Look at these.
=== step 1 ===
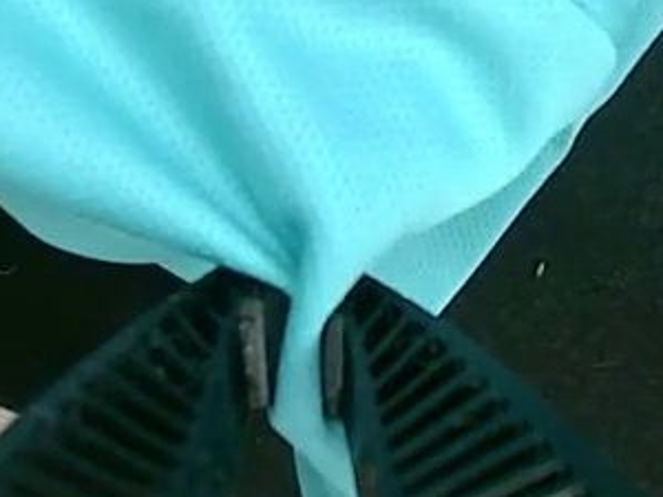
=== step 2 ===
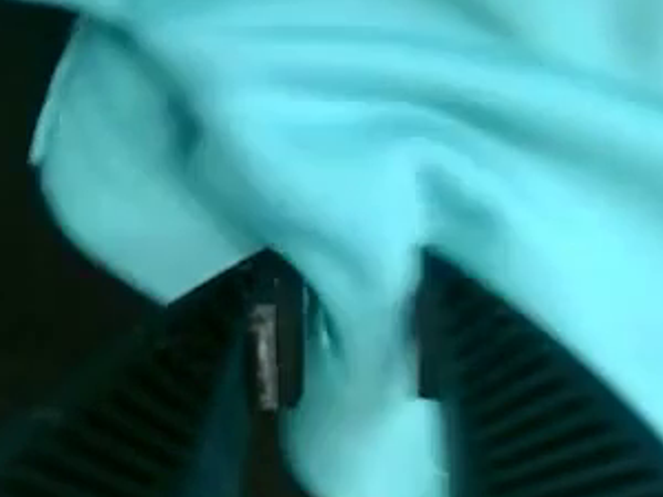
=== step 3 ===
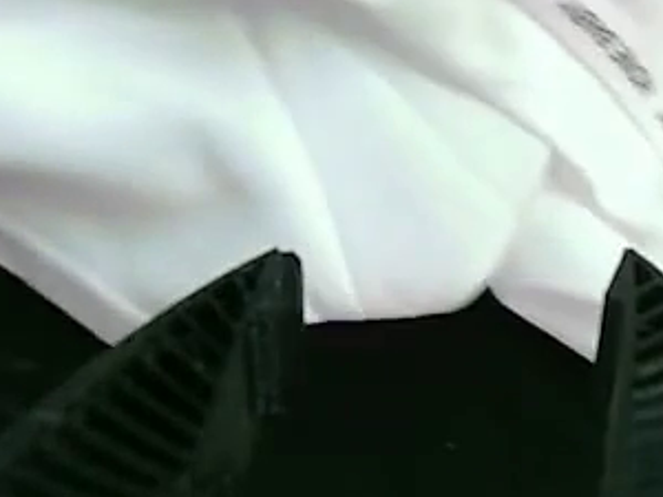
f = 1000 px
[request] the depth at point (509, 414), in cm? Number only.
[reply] 22.3
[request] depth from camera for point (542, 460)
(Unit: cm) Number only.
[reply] 22.4
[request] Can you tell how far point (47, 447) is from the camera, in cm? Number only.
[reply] 9.6
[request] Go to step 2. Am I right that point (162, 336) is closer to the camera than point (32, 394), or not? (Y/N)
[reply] Y
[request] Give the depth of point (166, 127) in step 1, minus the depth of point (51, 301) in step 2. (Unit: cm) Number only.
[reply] -2.4
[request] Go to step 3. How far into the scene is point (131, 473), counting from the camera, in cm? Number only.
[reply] 9.6
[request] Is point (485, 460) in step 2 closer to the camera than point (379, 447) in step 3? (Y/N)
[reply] Y
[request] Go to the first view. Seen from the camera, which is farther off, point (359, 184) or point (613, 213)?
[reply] point (613, 213)
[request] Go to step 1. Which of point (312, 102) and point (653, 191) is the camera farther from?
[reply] point (653, 191)
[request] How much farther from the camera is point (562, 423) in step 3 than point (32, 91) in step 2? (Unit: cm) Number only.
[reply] 8.8
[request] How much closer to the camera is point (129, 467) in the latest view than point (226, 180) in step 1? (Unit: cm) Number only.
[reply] 3.8
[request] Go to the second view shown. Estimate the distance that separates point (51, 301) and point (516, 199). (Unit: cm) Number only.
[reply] 7.3
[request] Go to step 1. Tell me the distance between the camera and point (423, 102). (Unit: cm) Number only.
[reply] 13.4
